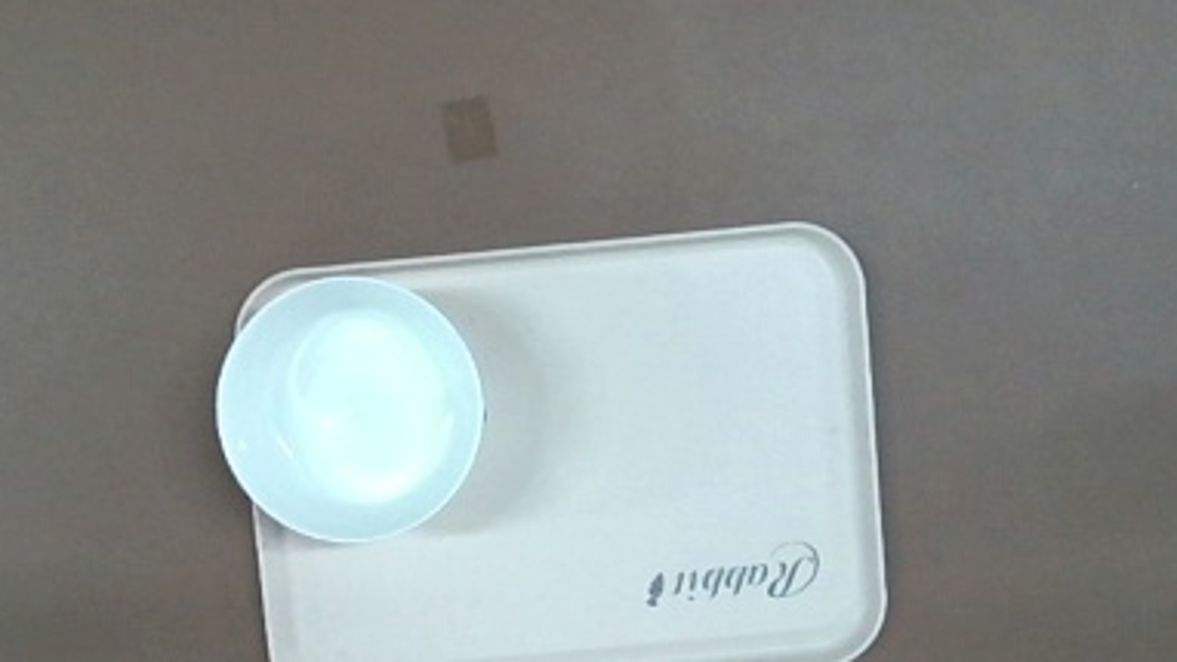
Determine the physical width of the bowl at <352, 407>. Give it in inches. 4.8 in
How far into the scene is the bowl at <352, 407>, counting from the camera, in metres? 0.573 m
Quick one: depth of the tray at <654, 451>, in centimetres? 59.0 cm
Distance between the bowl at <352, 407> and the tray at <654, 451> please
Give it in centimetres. 14.9 cm
